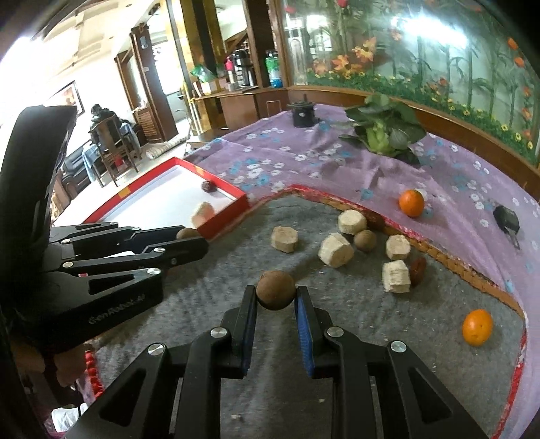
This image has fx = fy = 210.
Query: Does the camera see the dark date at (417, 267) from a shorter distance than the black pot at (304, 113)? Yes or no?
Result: yes
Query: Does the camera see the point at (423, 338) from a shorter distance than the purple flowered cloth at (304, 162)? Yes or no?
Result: yes
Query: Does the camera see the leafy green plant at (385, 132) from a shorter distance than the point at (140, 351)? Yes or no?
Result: no
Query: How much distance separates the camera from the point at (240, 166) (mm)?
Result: 356
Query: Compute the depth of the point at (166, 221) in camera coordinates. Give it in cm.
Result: 27.7
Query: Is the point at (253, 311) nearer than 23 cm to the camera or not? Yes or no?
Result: yes
